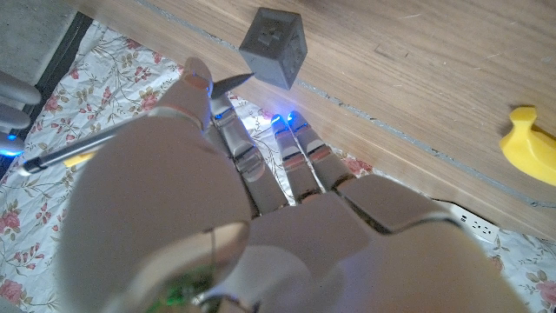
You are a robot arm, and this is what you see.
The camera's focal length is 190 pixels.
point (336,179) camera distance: 111 mm
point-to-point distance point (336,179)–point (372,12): 146 mm
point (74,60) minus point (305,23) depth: 415 mm
